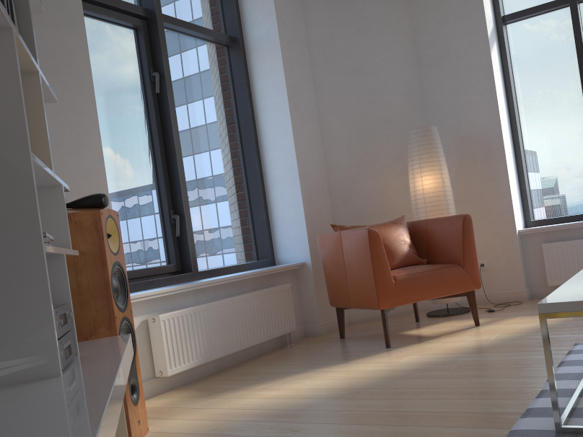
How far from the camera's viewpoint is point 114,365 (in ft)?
5.77

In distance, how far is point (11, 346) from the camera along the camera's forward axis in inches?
66.4

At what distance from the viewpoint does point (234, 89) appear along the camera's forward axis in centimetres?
534

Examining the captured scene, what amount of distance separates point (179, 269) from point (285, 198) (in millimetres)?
1166

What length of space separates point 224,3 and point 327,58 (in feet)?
3.20

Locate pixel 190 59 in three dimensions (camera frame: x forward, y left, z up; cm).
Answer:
(492, 76, 121)

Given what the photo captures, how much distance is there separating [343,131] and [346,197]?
0.57 m

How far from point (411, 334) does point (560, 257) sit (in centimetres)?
160

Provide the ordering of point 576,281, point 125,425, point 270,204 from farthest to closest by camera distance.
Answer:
point 270,204
point 576,281
point 125,425

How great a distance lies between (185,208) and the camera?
444 cm

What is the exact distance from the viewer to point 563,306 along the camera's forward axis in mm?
2049

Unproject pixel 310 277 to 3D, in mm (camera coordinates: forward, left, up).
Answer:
(5085, -153, -474)

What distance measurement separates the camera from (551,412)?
89.9 inches

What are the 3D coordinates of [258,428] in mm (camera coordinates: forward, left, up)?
(2707, 139, -894)

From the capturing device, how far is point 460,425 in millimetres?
2344

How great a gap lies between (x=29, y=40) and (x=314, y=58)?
144 inches

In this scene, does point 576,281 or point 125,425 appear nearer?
point 125,425

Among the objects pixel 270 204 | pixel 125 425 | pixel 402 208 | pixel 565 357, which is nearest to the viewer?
pixel 125 425

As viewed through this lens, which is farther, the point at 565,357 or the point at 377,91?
the point at 377,91

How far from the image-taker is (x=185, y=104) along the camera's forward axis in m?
4.80

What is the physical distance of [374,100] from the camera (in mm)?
5621

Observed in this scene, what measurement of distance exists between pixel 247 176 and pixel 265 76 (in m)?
0.82

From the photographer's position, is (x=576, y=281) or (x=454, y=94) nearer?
(x=576, y=281)
